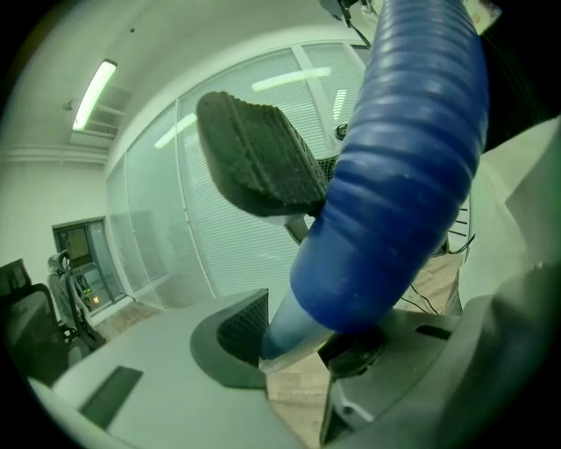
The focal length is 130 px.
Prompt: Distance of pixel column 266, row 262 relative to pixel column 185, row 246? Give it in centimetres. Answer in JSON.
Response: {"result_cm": 80}

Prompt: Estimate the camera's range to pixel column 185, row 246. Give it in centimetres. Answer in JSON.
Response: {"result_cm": 106}

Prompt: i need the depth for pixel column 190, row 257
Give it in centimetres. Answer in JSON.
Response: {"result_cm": 106}

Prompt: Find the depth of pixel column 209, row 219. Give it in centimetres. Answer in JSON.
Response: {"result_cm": 98}

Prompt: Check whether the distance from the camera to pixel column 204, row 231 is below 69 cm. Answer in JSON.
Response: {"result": false}

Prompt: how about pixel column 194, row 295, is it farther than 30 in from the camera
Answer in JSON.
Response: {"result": true}

